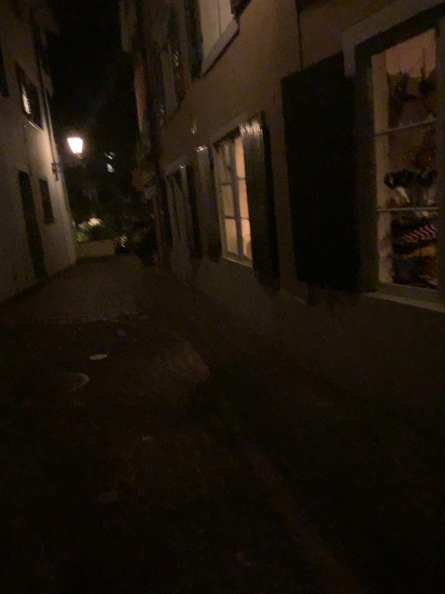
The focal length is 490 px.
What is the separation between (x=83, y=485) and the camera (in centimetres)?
290

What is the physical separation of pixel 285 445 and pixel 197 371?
1716mm

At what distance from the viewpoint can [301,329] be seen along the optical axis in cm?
422

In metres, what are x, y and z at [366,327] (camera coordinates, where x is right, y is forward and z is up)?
(0.97, 3.32, -0.25)

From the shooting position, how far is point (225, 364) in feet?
15.5

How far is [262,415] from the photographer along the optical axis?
351 centimetres

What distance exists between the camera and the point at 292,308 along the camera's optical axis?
14.3 feet

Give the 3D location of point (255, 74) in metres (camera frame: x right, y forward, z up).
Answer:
(0.30, 4.41, 1.92)

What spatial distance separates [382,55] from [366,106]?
17.2 inches

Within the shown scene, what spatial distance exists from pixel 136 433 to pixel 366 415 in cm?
157

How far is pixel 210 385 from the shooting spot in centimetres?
423

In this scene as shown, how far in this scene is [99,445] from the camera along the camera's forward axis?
3.35 meters

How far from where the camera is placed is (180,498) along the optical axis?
2635 millimetres

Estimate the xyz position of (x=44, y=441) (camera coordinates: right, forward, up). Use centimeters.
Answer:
(-127, 354, -108)

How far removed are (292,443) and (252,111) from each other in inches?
117

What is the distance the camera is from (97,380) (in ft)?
15.4

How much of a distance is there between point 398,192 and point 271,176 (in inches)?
56.5

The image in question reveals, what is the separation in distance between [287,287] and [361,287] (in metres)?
1.04
